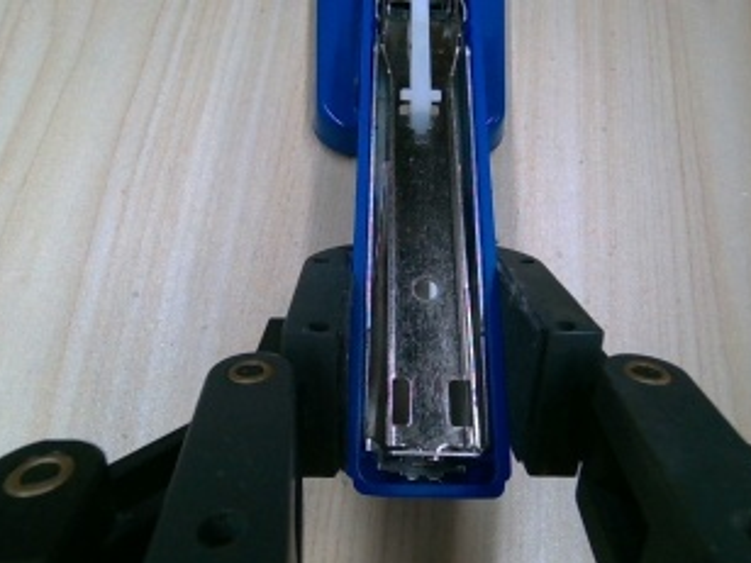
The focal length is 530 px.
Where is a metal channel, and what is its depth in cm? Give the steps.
Location: (427, 369)
Edge pixels: (374, 240), (476, 240)
Span in the image = 476 − 374 = 102 px
Actual span ≈ 1.8 cm
Depth = focal length × actual span / span in the image = 530 × 1.8 / 102 = 9.4 cm
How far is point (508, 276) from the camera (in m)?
0.088
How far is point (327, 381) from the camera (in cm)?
7.5
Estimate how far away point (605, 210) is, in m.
0.137
